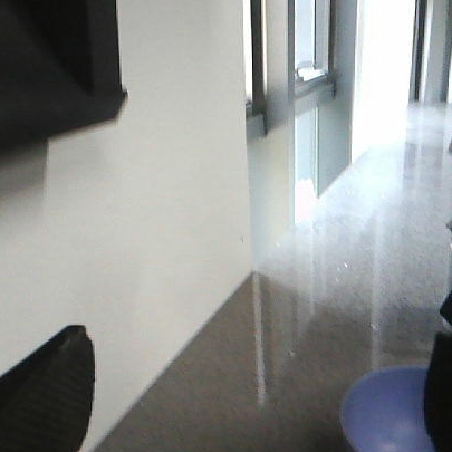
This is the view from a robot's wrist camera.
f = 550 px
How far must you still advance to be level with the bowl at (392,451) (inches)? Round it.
11 inches

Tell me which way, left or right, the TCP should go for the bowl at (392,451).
right

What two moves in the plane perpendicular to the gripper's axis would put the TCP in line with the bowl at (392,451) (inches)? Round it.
5 inches to the right / 12 inches down

